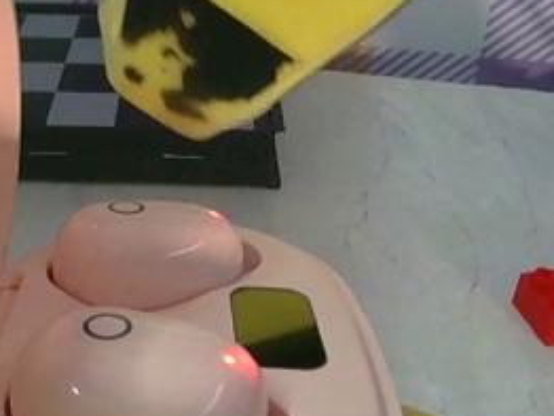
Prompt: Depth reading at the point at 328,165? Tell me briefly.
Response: 53.1 centimeters from the camera.

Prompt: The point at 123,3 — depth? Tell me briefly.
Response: 10.8 centimeters, roughly.

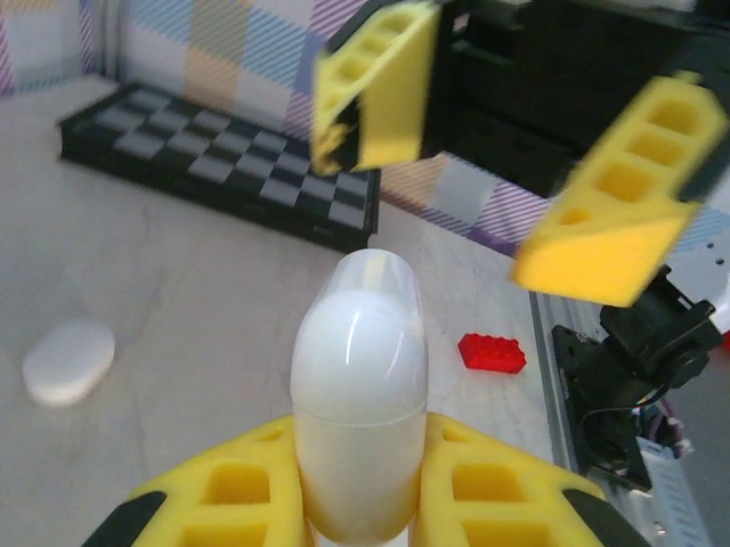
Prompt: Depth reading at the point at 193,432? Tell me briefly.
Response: 30.5 centimeters from the camera.

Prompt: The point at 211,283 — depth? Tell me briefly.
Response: 41.9 centimeters, roughly.

